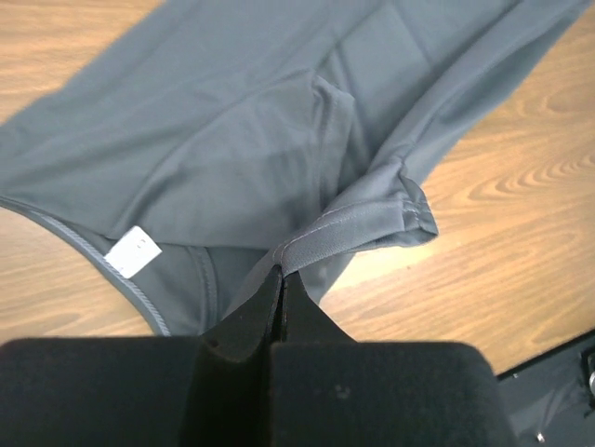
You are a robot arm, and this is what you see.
From the image, the width of the white label seen at (135, 250) is estimated at 3.1 cm.
The grey cloth seen at (265, 134) sits 27.6 cm from the camera.
The white label seen at (135, 250) appears at a camera distance of 25.0 cm.
